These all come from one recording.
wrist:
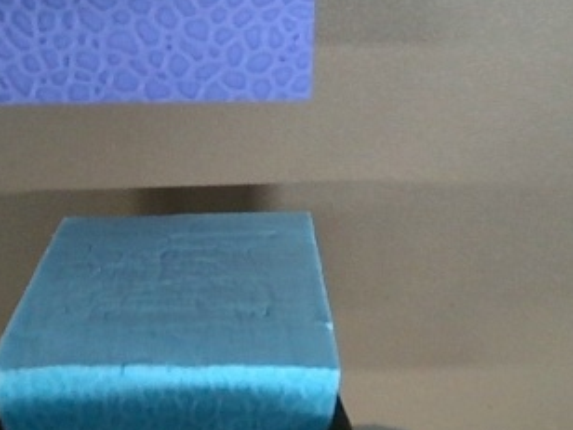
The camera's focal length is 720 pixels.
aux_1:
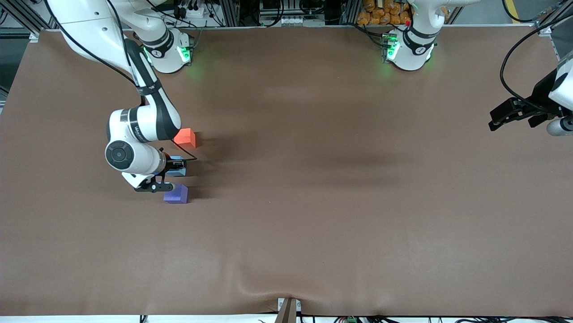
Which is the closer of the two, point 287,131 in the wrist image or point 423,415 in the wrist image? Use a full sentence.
From the camera's viewpoint, the closer of point 287,131 in the wrist image and point 423,415 in the wrist image is point 287,131 in the wrist image.
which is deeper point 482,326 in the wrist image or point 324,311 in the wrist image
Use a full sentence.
When point 482,326 in the wrist image and point 324,311 in the wrist image are compared by camera distance, the farther is point 482,326 in the wrist image.
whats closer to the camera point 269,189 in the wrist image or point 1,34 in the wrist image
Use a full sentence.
Of the two, point 269,189 in the wrist image and point 1,34 in the wrist image, the one nearest the camera is point 1,34 in the wrist image.
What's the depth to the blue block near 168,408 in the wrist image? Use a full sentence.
The distance from the camera to the blue block near 168,408 in the wrist image is 0.12 m.
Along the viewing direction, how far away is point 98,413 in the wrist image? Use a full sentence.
Looking through the camera, point 98,413 in the wrist image is about 0.12 m away.
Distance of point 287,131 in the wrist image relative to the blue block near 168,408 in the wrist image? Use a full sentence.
The vector from the blue block near 168,408 in the wrist image to point 287,131 in the wrist image has a length of 0.09 m.
